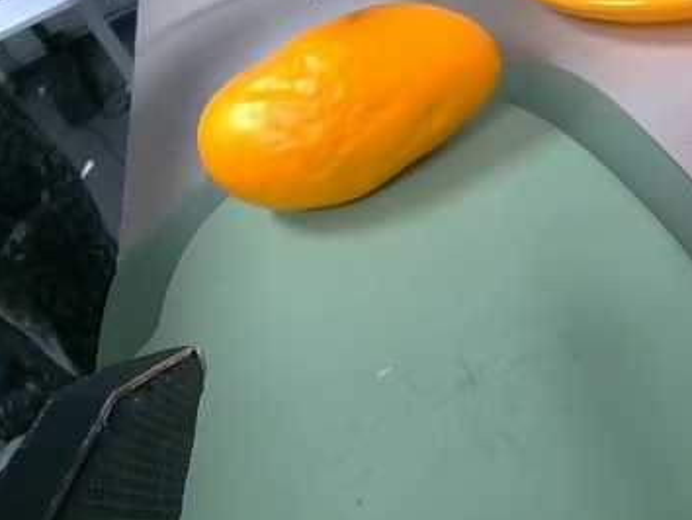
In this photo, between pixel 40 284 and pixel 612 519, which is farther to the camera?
pixel 40 284

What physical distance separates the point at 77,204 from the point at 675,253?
3.164 feet

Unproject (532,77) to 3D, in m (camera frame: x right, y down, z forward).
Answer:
(0.073, -0.071, 0.303)

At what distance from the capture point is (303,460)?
0.22 meters

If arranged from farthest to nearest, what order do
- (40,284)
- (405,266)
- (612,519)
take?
(40,284) → (405,266) → (612,519)

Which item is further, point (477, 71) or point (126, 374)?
point (477, 71)

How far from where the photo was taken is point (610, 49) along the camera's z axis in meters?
0.30

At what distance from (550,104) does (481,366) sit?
118mm

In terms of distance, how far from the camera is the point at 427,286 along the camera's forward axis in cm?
24.6

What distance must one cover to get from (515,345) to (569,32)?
0.16 m

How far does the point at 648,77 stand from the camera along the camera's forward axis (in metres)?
0.28

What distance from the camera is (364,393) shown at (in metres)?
0.23

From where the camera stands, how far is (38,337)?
3.454ft

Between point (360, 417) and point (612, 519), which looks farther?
point (360, 417)

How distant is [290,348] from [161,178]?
0.16 m

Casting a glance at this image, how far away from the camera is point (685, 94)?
262 mm

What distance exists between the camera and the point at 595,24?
0.32m

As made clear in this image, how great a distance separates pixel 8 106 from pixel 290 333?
84.3cm

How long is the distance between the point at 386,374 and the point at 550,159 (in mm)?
95

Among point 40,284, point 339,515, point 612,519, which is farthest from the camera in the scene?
point 40,284

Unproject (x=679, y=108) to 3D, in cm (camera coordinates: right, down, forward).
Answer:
(11.2, -5.1, 25.8)

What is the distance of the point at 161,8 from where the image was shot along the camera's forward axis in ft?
1.83

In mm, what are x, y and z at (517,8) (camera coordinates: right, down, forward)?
(77, -112, 351)
